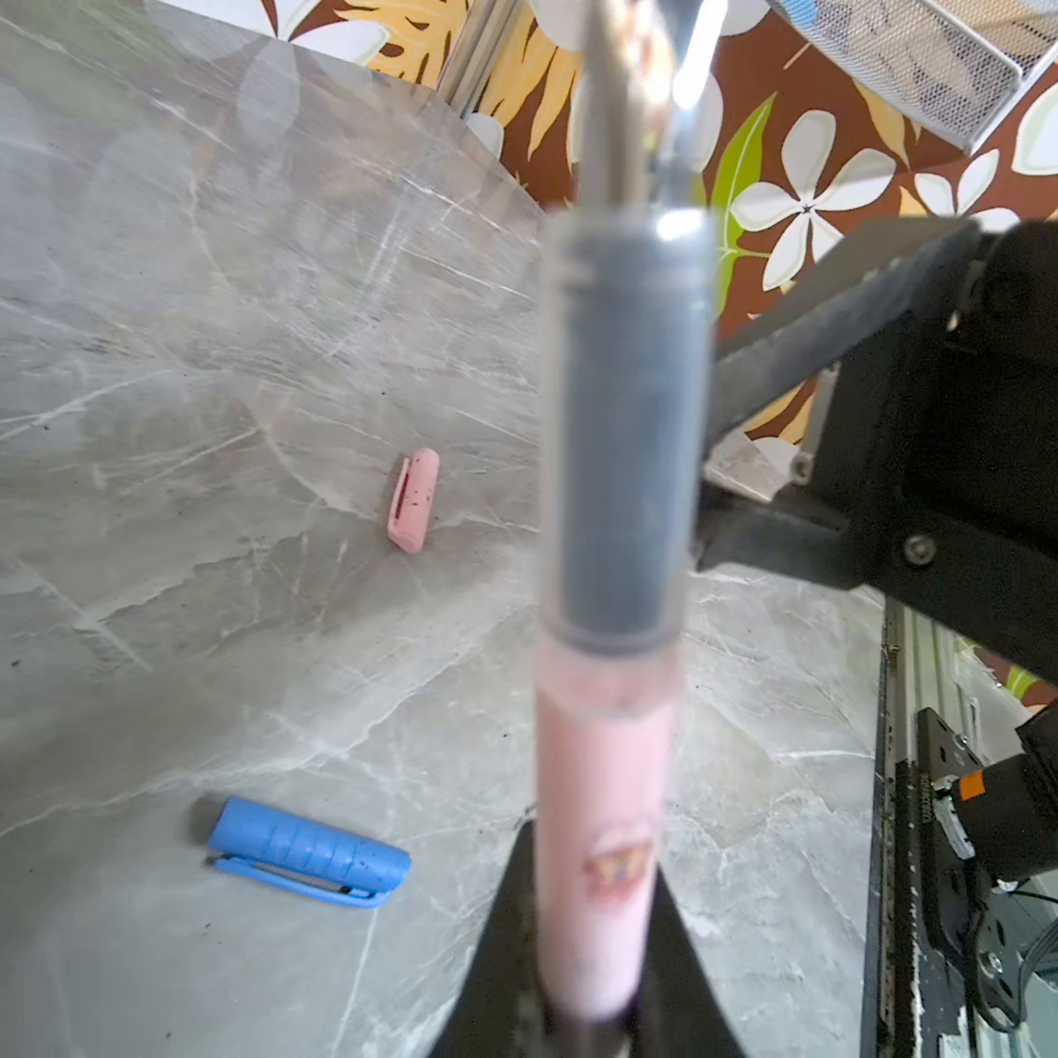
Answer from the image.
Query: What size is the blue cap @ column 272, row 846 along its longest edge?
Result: ~2.2 inches
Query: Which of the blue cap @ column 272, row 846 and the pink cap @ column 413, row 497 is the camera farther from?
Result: the pink cap
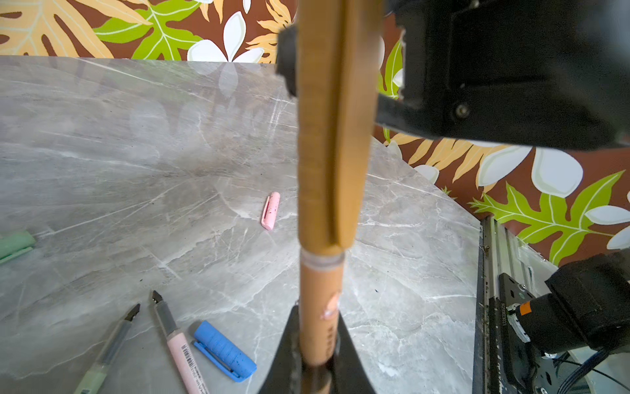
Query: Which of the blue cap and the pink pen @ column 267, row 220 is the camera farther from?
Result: the pink pen
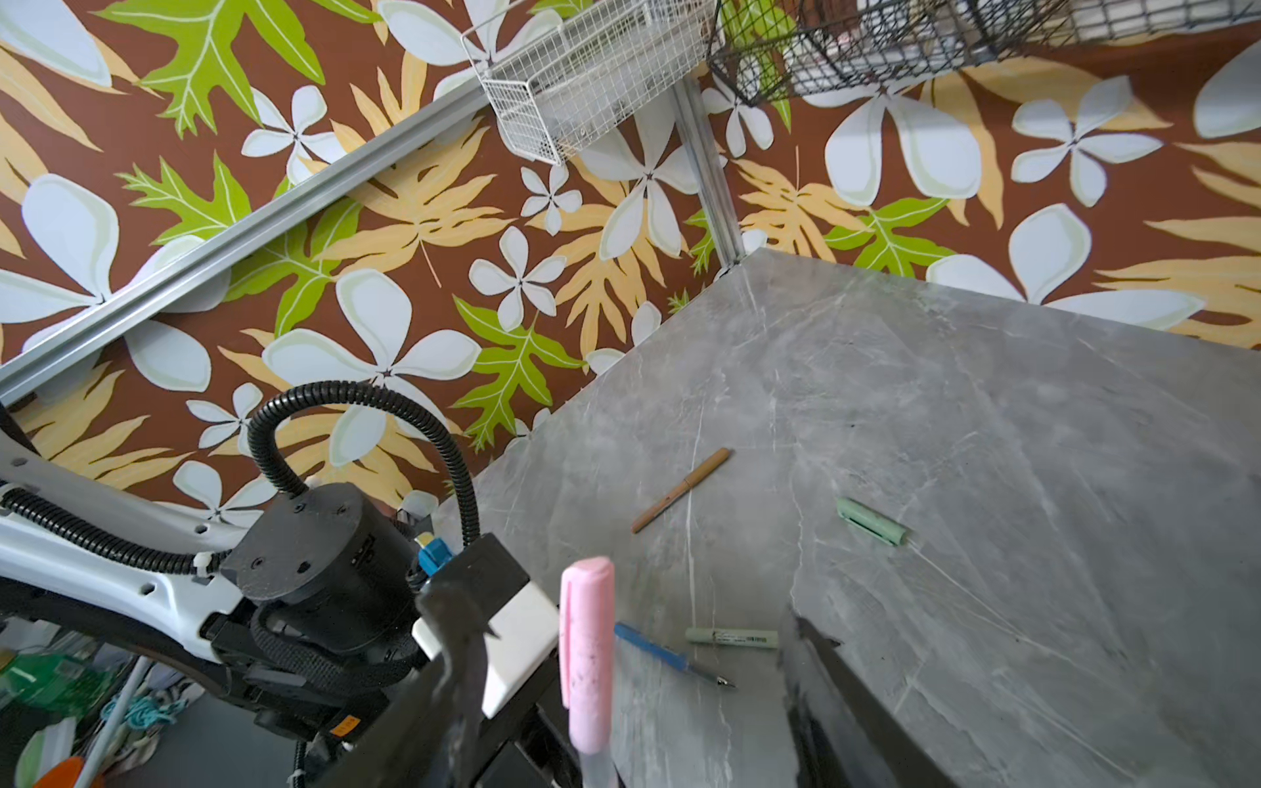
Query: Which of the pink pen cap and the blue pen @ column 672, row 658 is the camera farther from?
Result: the blue pen
